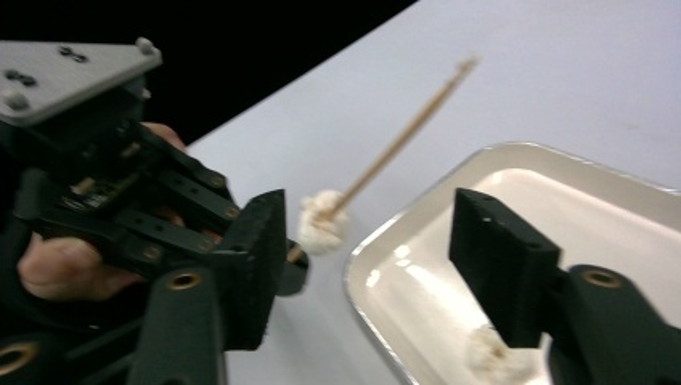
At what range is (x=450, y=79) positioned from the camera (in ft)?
1.11

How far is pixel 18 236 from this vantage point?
195mm

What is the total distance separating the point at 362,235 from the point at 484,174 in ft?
0.30

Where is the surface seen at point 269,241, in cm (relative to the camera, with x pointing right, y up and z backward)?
(-1.7, -1.2, -8.5)

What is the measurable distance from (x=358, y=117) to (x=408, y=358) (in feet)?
0.81

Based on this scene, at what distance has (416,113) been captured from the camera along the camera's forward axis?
12.74 inches

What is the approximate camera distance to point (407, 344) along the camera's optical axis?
0.18 meters

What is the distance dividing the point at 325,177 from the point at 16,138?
0.21 m

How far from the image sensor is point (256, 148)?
399mm

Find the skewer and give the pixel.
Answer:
(402, 140)

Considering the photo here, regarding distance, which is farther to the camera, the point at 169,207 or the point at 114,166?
the point at 169,207

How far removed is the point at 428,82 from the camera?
1.161 ft

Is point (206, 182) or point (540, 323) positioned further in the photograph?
point (206, 182)

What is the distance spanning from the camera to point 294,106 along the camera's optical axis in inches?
17.24

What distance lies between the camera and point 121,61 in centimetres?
14.0

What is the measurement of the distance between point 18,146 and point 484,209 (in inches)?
6.71

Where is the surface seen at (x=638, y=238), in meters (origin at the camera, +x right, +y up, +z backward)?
(0.146, -0.023, -0.169)

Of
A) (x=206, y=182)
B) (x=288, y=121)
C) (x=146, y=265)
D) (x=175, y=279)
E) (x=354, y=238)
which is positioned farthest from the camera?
(x=288, y=121)
